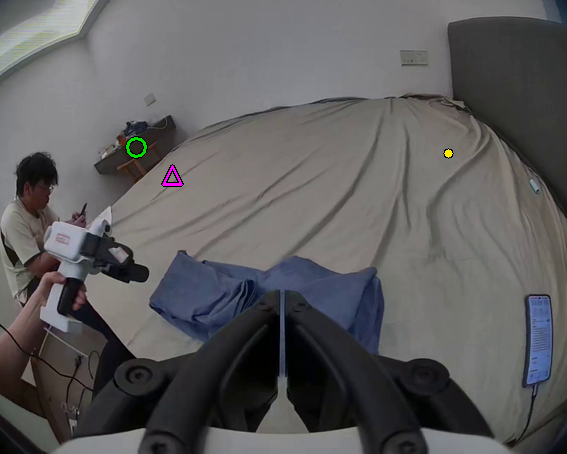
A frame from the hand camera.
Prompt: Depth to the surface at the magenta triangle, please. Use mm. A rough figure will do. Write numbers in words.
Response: Nine hundred twelve millimetres

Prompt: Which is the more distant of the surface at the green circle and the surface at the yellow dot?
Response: The surface at the green circle

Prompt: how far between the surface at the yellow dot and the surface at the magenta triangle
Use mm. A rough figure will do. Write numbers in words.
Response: One thousand one hundred sixty-nine millimetres

